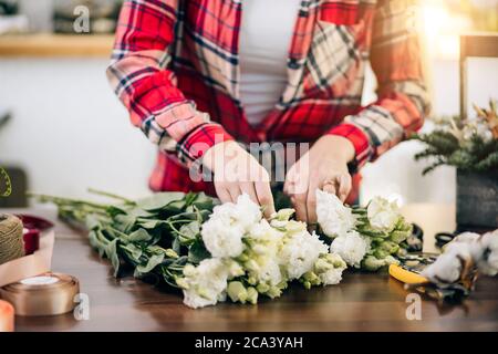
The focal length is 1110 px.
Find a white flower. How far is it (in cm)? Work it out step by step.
Position in the image: (229, 227)
Endpoints: (209, 252), (251, 200)
Span in pixels = √((251 − 209)² + (252 − 200)²) = 67 px
True span ≈ 9.1 cm
Distance = focal length × true span ÷ span in pixels = 1110 × 9.1 ÷ 67 = 150.8 cm
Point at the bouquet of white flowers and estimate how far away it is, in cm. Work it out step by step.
Position in the image: (205, 246)
Endpoints: (41, 199), (344, 268)
Span in pixels = √((344 − 41)² + (268 − 199)²) = 311 px
True span ≈ 44.5 cm
Distance = focal length × true span ÷ span in pixels = 1110 × 44.5 ÷ 311 = 158.8 cm
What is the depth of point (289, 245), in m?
1.563
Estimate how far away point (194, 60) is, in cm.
218.3
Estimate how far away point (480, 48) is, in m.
2.087
